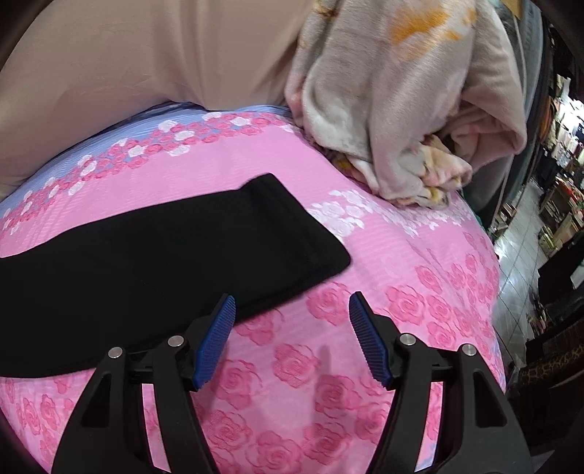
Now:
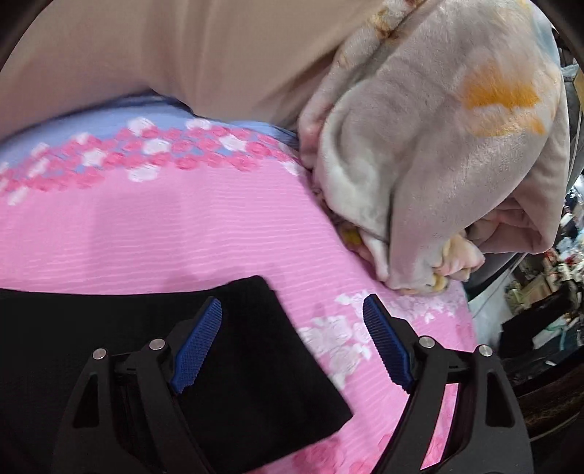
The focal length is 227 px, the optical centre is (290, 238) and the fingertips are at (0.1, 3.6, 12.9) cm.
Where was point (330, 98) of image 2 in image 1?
[302, 72]
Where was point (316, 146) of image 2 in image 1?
[301, 109]
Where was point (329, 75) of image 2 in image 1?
[296, 56]
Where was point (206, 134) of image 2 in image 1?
[219, 120]
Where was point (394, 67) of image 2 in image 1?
[335, 36]
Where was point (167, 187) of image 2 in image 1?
[199, 154]
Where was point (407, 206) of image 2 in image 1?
[375, 128]
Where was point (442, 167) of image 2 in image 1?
[391, 92]
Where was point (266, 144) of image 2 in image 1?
[266, 117]
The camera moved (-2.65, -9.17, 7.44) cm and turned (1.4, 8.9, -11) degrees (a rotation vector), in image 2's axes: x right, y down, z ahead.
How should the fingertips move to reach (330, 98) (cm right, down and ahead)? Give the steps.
Match in image 1: (302, 72)
Lens distortion: too large to triangulate
Depth: about 24.2 cm
Right of the camera: about 5.1 cm
Down from the camera: about -17.6 cm
From the fingertips = (right, down, depth) - fingertips = (5.1, -17.6, 24.2) - (0.1, 3.6, 12.9) = (5.0, -21.2, 11.3) cm
Between the fingers? no
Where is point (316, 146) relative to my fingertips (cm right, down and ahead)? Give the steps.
Match in image 1: (301, 109)
Lens distortion: too large to triangulate
Depth: about 27.9 cm
Right of the camera: about 3.4 cm
Down from the camera: about -12.0 cm
From the fingertips = (right, down, depth) - fingertips = (3.4, -12.0, 27.9) - (0.1, 3.6, 12.9) = (3.3, -15.6, 15.0) cm
Between the fingers? no
